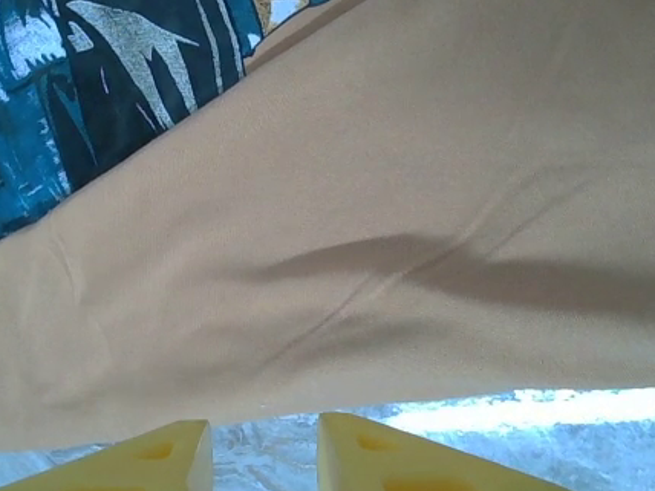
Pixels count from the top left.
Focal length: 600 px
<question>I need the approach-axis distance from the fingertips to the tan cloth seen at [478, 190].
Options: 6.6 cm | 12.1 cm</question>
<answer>6.6 cm</answer>
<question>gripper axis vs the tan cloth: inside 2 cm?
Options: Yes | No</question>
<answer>No</answer>
